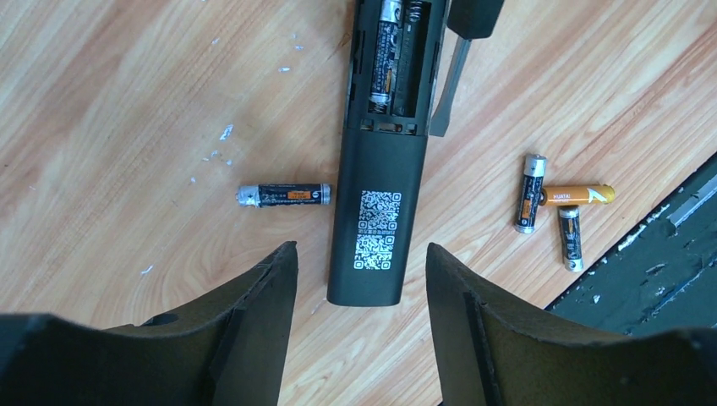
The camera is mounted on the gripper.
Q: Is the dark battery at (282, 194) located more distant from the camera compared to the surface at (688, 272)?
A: No
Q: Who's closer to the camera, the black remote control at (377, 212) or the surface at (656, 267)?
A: The black remote control at (377, 212)
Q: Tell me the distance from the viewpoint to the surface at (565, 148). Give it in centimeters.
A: Around 19.6 cm
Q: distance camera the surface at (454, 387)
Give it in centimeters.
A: Around 10.1 cm
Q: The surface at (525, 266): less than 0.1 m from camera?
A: No
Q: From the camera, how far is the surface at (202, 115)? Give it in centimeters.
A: Around 15.8 cm
